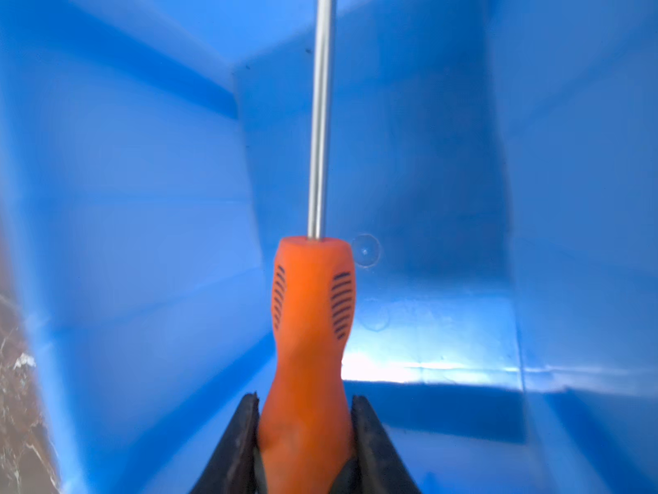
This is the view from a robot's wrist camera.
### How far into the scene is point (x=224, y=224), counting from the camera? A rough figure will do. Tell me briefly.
Approximately 0.14 m.

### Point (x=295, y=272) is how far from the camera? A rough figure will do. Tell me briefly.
Estimated at 0.06 m.

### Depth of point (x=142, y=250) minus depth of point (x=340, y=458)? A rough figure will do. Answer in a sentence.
I'd say 0.03 m.

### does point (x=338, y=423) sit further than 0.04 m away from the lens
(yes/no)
Yes

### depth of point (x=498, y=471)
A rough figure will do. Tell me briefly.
0.13 m.

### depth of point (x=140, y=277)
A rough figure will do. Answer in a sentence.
The depth is 0.09 m.

